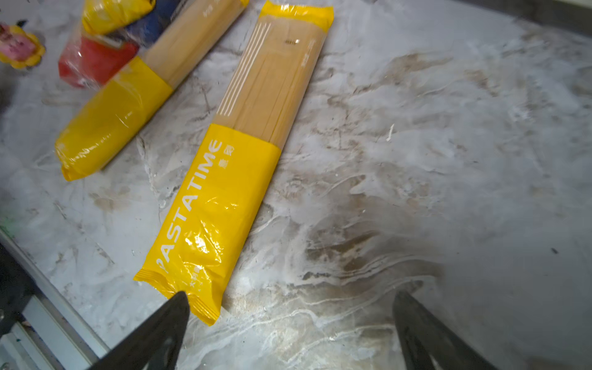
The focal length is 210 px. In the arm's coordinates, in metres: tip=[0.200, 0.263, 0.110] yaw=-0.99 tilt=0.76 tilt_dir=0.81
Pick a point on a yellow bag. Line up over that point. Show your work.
Yellow bag: at (105, 14)
Spot straight below the gripper: (312, 273)
Offset right in the image ≈ -0.221 m
Offset up in the image ≈ 0.263 m
Image right, in the arm's axes = (cos(yaw), sin(yaw)) = (cos(-0.99), sin(-0.99)) = (0.549, -0.836)
Image up, in the arm's axes = (-sin(yaw), cos(yaw)) = (0.836, 0.549)
Move = offset right × image right + offset up × image up = -0.221 × (0.549, -0.836) + 0.263 × (0.836, 0.549) = (0.099, 0.329) m
Target = tip + move = (0.200, 0.263) + (0.099, 0.329) = (0.299, 0.592) m
Distance to move = √(0.099² + 0.329²) = 0.344 m
Lined up before the move (within 0.02 m)? 0.344 ≥ 0.02, so no
